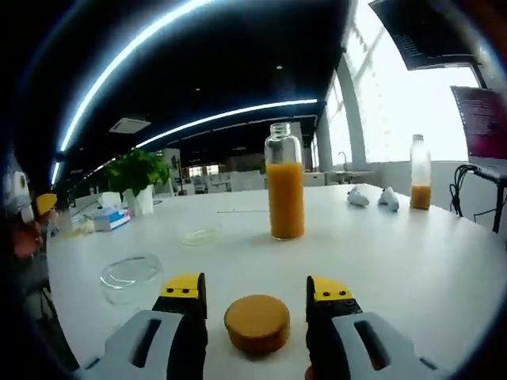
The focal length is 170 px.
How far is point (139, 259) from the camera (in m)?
0.233
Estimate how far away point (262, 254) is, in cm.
25.3
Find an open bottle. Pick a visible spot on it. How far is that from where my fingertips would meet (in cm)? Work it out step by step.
Where the fingertips would meet: at (275, 264), depth ≈ 12.8 cm
Open bottle: at (284, 191), depth ≈ 28.5 cm
Forward = object depth - fingertip depth = 28.5 - 12.8 = 15.7 cm
Right of the fingertips ≈ 2.9 cm
Down from the fingertips ≈ -6.2 cm
Distance = sqrt(forward^2 + right^2 + down^2) = sqrt(15.7^2 + 2.9^2 + (-6.2)^2) = 17.1 cm
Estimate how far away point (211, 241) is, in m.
0.320
